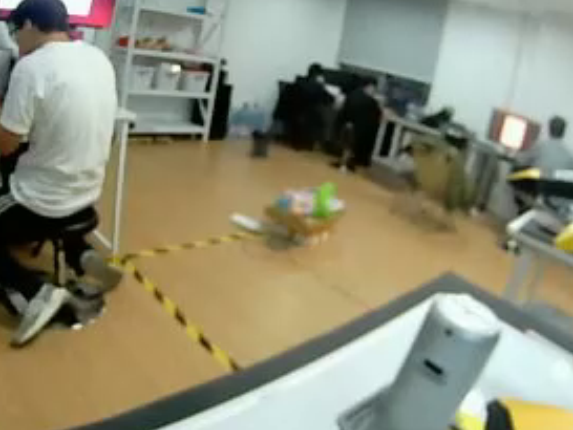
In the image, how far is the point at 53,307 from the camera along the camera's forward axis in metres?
1.453

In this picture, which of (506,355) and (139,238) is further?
(139,238)

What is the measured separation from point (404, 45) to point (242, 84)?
84.42 inches

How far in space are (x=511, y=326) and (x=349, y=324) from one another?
1.041 ft

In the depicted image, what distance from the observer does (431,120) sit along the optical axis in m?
4.946

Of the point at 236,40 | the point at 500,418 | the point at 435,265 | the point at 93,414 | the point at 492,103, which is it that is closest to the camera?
the point at 500,418

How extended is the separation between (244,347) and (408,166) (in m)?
3.329

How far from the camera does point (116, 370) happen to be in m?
1.408

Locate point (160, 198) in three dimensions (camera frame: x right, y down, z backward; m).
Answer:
(-0.889, -0.119, -3.063)

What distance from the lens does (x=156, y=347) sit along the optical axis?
1.590 metres

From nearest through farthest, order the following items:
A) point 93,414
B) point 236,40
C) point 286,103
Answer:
1. point 93,414
2. point 236,40
3. point 286,103

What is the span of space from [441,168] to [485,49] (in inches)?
81.10

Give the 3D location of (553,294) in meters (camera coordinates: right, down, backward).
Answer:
(1.934, 0.561, -2.756)

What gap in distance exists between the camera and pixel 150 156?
13.254 ft

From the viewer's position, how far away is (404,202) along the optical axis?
14.494ft

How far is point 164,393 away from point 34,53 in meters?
1.209

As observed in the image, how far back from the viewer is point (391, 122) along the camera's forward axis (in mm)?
5406

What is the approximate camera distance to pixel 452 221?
4.232 meters

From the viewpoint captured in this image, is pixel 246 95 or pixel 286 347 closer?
pixel 286 347

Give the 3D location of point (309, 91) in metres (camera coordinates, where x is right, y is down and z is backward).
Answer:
(0.317, -1.581, -5.553)

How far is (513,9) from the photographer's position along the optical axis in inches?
166.89

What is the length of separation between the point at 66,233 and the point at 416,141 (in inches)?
123.10

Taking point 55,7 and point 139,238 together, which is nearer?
point 55,7
